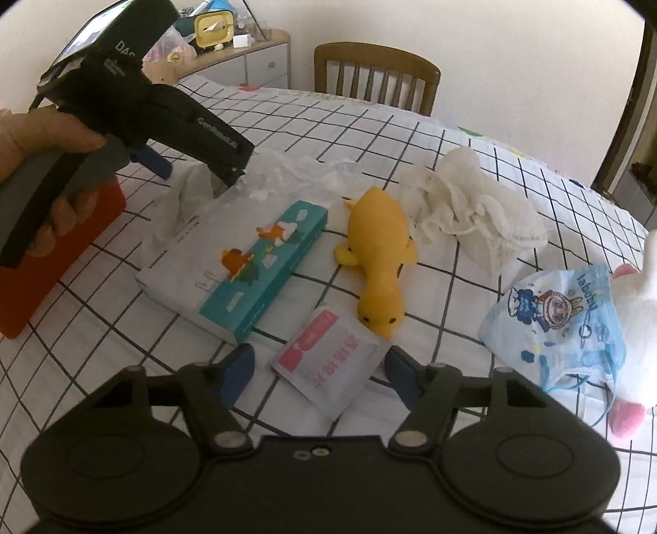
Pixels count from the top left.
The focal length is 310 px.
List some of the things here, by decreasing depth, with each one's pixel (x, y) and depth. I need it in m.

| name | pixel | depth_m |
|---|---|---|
| white drawer cabinet | [266, 64] | 0.829 |
| brown wooden chair | [389, 60] | 0.771 |
| clear plastic bag | [171, 47] | 0.567 |
| white crumpled cloth | [492, 223] | 0.199 |
| yellow plush duck | [379, 241] | 0.187 |
| teal white box | [221, 273] | 0.172 |
| blue face mask | [550, 326] | 0.169 |
| white pink wipe packet | [334, 356] | 0.154 |

